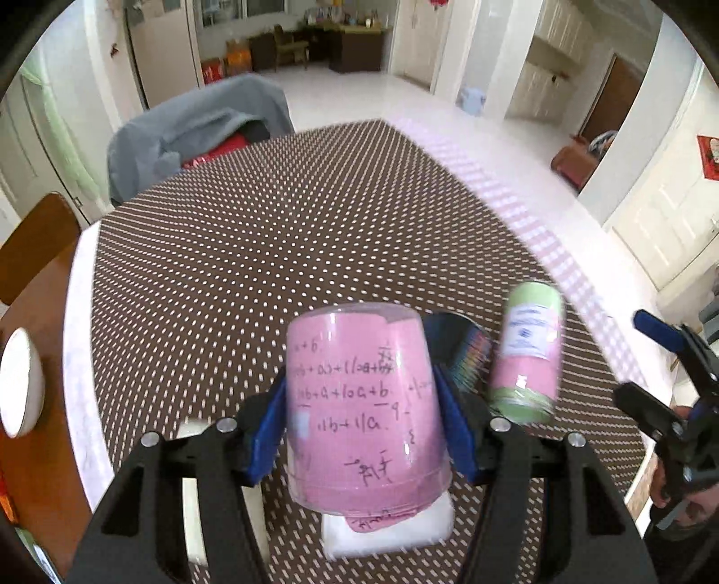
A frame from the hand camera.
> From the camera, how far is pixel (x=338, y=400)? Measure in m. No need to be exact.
Approx. 0.09 meters
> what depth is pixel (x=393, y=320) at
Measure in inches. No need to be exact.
Approx. 4 inches
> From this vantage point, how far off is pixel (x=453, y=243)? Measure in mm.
Approx. 330 millimeters
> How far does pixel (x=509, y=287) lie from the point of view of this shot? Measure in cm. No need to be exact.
Approx. 30 centimeters
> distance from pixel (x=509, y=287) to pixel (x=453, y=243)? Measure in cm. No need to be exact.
Approx. 9 centimeters
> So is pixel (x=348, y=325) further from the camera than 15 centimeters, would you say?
No
